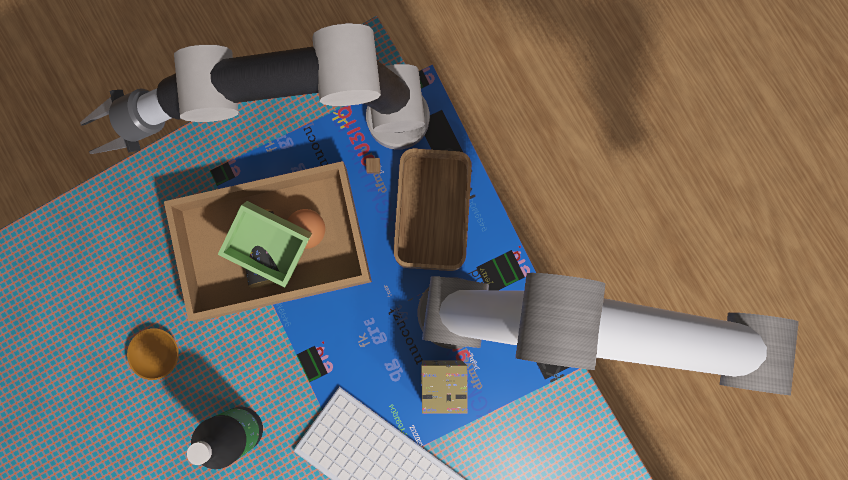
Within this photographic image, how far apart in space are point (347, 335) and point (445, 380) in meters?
0.26

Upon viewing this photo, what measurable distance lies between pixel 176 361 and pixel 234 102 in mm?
494

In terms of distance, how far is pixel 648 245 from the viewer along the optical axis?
2.52m

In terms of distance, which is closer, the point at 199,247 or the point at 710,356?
the point at 710,356

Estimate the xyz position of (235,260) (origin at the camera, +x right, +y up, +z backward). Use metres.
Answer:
(-0.299, -0.033, -1.494)

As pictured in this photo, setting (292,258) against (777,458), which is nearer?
(292,258)

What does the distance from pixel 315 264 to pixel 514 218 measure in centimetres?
101.9

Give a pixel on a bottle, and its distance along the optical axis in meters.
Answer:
(225, 438), 1.365 meters

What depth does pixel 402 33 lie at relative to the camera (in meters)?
2.57

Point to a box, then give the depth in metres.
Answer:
(444, 387), 1.401 metres

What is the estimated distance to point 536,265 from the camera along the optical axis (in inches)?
98.91

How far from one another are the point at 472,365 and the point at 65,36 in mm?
1631

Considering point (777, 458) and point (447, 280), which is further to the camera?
point (777, 458)

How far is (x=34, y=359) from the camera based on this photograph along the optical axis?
1.59m

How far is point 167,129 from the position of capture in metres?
2.54

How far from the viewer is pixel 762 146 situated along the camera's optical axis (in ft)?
8.34

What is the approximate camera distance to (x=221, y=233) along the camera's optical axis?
1.61m

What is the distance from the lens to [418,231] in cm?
160.9

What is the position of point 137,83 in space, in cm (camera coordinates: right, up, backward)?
(-77.7, 42.4, -255.6)
